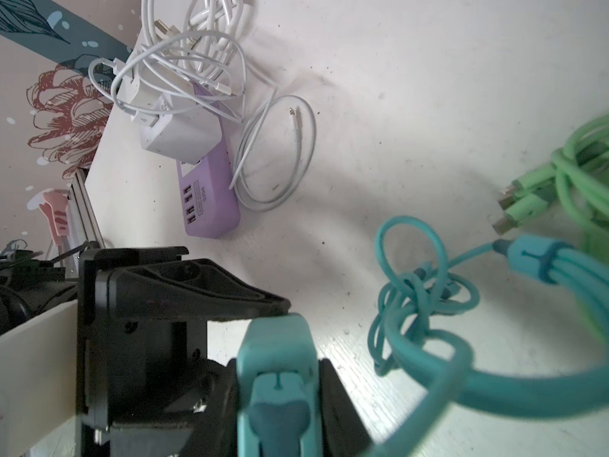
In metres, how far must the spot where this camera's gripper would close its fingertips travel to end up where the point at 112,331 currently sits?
0.08

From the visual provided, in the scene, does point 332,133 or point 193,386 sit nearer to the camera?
point 193,386

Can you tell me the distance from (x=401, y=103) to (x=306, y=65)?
0.315 feet

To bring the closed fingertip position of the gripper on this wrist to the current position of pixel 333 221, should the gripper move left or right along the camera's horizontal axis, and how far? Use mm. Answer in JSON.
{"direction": "right", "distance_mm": 32}

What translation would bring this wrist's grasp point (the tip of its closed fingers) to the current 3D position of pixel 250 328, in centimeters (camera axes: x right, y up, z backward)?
(-1.1, 1.3, -0.3)

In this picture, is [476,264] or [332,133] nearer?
[476,264]

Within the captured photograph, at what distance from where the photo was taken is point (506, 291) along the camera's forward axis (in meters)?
0.15

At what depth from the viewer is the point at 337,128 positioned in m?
0.20

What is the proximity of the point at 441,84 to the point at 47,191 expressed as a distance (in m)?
0.74

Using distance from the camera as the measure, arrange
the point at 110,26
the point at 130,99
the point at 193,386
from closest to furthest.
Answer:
the point at 193,386 → the point at 130,99 → the point at 110,26

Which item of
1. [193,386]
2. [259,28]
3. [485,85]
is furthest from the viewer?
[259,28]

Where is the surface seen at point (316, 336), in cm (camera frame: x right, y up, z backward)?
(0.8, -7.7, -19.9)

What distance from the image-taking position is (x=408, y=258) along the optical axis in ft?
0.56

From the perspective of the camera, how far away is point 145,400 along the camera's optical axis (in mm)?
126

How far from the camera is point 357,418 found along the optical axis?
6.9 centimetres

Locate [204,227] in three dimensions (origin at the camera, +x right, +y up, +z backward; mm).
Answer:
(-95, 1, -234)

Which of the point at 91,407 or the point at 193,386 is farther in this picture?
the point at 193,386

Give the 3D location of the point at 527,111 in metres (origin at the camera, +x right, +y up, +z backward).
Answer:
(0.118, 0.059, -0.148)

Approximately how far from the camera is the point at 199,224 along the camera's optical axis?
0.775 ft

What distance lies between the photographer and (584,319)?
13.1cm

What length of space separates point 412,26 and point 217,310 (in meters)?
0.21

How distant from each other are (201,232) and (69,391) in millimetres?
147

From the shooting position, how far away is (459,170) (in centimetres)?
16.2

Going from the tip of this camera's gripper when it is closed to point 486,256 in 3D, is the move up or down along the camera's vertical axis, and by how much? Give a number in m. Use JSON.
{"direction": "up", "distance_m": 0.035}

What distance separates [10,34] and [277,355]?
63.5 cm

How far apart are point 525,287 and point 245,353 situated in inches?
5.73

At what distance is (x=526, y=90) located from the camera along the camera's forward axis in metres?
0.15
